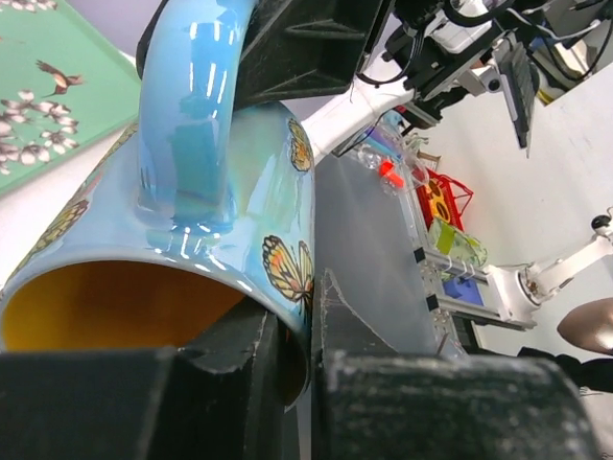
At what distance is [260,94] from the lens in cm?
14.2

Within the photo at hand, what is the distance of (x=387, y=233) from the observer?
3.038 ft

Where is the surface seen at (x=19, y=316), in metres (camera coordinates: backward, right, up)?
(-0.114, -0.080, -0.024)

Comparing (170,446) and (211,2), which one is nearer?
(170,446)

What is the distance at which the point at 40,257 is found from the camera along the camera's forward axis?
0.093m

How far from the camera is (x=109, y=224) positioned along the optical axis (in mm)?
91

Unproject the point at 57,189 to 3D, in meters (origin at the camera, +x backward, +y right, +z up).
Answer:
(-0.505, -0.305, 0.049)

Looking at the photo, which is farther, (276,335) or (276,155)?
(276,155)

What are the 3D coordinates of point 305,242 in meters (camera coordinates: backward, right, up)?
(-0.121, 0.000, -0.004)

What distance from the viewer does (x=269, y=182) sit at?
0.385 feet

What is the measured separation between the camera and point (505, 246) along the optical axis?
94.71 inches

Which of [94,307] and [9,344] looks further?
[94,307]

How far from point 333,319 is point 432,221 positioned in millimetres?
2319

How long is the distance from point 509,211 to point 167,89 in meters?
2.658

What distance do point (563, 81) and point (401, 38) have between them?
7.628 feet

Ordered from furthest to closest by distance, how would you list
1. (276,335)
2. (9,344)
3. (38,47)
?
(38,47) > (9,344) > (276,335)

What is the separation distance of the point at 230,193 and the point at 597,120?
2658 millimetres

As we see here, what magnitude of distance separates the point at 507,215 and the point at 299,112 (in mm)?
1973

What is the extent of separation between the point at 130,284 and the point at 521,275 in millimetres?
1083

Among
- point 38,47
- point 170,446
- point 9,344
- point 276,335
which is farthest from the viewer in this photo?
point 38,47

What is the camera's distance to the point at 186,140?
8.2cm

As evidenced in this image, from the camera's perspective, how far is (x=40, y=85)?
554 millimetres

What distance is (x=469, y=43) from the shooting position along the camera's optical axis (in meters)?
0.469
